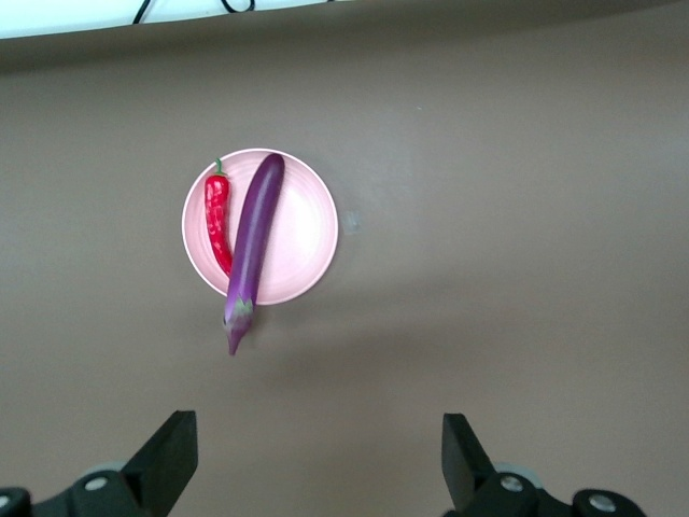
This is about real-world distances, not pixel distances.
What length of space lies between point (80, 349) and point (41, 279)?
0.107m

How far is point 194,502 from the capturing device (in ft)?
1.918

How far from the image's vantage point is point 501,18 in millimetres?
538

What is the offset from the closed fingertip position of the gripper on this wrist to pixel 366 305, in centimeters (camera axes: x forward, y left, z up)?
(40.1, -3.6, 0.5)

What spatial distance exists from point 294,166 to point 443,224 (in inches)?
8.26

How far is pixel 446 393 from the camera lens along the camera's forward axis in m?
0.575

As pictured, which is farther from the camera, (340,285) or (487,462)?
(340,285)

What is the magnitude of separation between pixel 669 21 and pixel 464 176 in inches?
12.87

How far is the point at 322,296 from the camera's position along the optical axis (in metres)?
0.564

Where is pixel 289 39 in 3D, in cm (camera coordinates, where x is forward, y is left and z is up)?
(53.9, 7.6, 29.1)

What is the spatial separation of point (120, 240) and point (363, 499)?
0.490m

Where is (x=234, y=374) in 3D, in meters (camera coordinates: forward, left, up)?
(0.571, 0.156, -0.152)

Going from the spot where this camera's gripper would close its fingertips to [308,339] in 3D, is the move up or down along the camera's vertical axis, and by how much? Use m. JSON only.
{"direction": "down", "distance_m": 0.042}

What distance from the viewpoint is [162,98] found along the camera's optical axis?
0.544 metres

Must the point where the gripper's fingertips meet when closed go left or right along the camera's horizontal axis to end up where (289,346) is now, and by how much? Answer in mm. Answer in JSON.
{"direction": "left", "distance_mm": 70}

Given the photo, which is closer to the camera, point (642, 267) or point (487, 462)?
point (487, 462)

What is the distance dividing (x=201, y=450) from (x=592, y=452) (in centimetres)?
54.9

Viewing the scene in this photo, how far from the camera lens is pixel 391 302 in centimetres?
56.5

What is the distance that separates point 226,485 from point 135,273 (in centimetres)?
32.2

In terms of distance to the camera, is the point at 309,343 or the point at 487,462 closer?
the point at 487,462

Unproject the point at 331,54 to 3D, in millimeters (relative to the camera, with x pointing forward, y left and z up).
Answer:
(540, 22, 272)

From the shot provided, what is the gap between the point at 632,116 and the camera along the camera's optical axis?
21.55 inches

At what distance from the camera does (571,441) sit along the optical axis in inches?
22.90

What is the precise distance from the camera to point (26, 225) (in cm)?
55.3

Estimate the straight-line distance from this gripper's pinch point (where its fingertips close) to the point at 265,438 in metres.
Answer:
0.464
